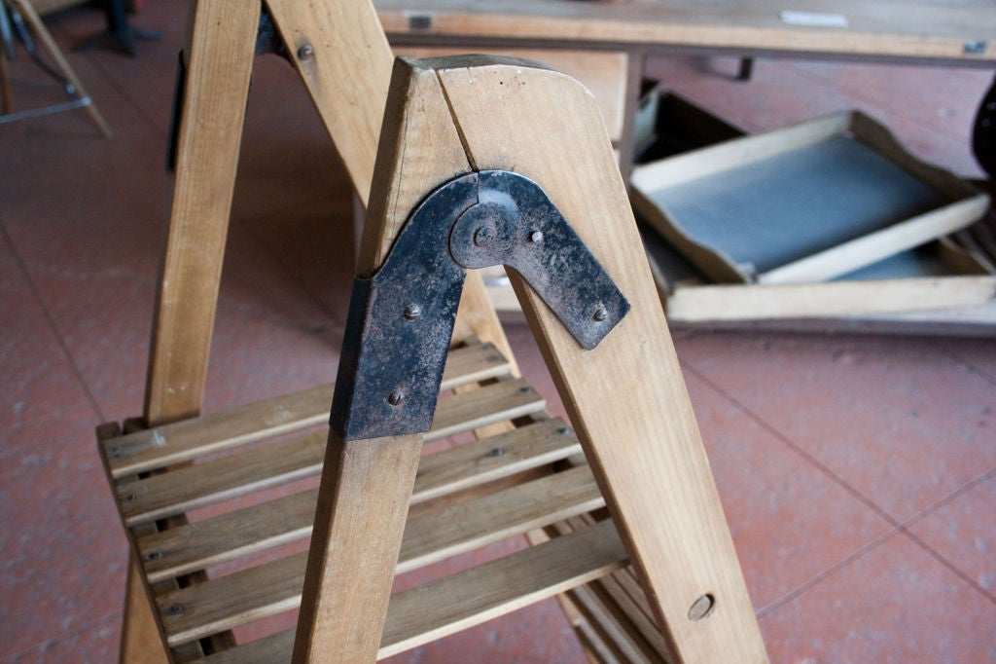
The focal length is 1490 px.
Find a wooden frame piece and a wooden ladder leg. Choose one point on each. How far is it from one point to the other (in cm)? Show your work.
Wooden frame piece: pixel (637, 351), depth: about 92.4 cm
Wooden ladder leg: pixel (393, 459), depth: about 86.5 cm
Offset across the image: about 15.9 cm
Depth offset = 92.4 - 86.5 = 5.9 cm
Distance = sqrt(offset across the image^2 + depth offset^2) = sqrt(15.9^2 + 5.9^2) = 17.0 cm
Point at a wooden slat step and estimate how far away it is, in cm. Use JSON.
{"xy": [415, 550], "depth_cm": 108.4}
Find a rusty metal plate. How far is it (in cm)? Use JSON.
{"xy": [539, 254], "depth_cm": 84.7}
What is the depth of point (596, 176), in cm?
85.1
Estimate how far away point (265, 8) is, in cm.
105.8
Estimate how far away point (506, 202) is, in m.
0.82
